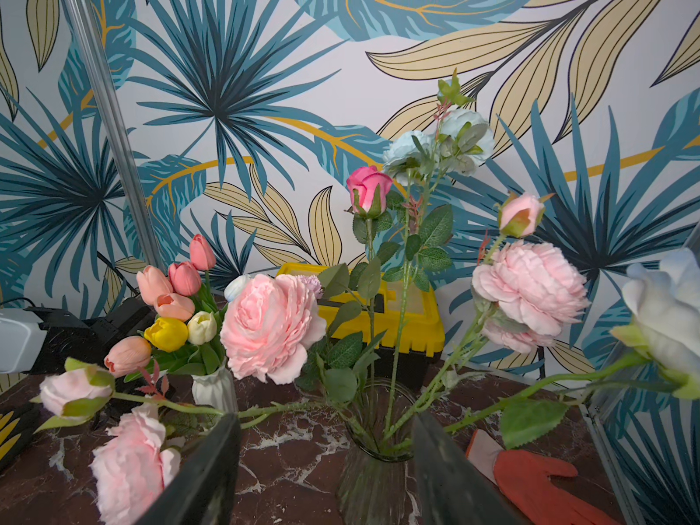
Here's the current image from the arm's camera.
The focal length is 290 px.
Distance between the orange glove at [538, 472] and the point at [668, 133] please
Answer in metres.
0.537 metres
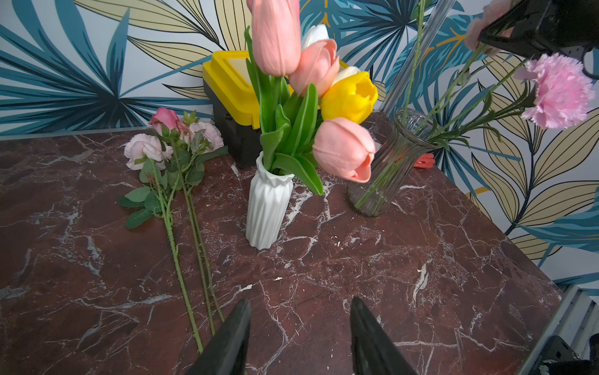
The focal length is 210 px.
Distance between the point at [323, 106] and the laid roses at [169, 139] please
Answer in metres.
0.376 metres
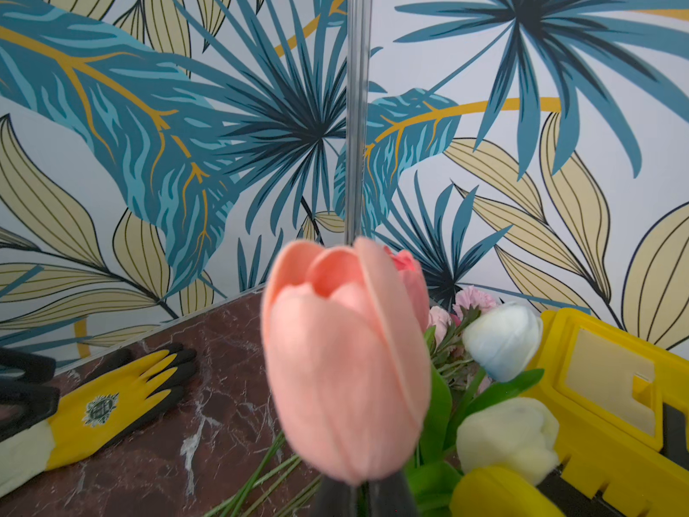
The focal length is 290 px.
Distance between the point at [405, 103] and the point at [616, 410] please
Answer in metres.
0.518 metres
